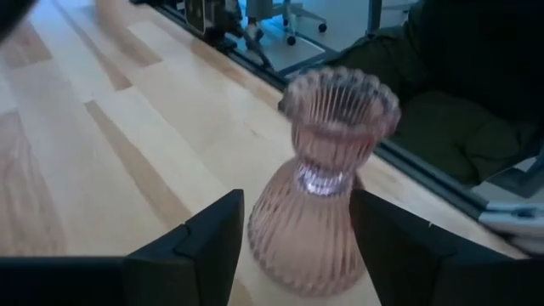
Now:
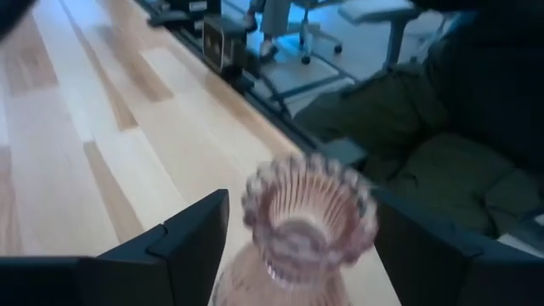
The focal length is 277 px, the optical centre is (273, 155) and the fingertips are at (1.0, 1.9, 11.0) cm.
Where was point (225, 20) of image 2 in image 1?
out of view
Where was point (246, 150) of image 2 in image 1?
[237, 100]
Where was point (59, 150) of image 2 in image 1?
[62, 110]
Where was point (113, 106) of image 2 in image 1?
[107, 71]
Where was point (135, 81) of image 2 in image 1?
[124, 50]
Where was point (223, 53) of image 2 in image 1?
[204, 17]
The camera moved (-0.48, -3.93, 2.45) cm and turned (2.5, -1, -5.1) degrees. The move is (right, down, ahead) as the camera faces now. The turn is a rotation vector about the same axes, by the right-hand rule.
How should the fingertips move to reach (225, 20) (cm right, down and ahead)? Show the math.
In image 1: out of view, so can't triangulate
Estimated depth: about 27.7 cm
Right of the camera = (x - centre x) * depth / focal length = (225 - 273) * 27.7 / 277 = -4.8 cm
Down from the camera = (y - centre y) * depth / focal length = (20 - 155) * 27.7 / 277 = -13.5 cm
From the fingertips = (right, down, depth) - fingertips = (-4.8, -13.5, 27.7) - (1.0, 1.9, 11.0) = (-5.8, -15.4, 16.7) cm
Between the fingers? no
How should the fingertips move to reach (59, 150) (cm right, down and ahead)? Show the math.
In image 1: (62, 110)
Lens distortion: small
Corrected for the turn = (62, 110) rotated by (-2.5, 1, 5.1) degrees = (75, 105)
Parallax in y = 105 - 150 = -45 px
Pixels from centre = 105 - 155 = -50 px
Depth = (focal length * move down - pixels from centre * move ahead) / parallax = (277 * (-3.93) - (-50) * 2.45) / (-45) = (-1088.61 - (-122.5)) / (-45) = -966.11 / (-45) = 21.5 cm
Right of the camera: about -16.9 cm
Down from the camera: about -0.4 cm
From the fingertips = (right, down, depth) - fingertips = (-16.9, -0.4, 21.5) - (1.0, 1.9, 11.0) = (-17.9, -2.3, 10.5) cm
Between the fingers? no
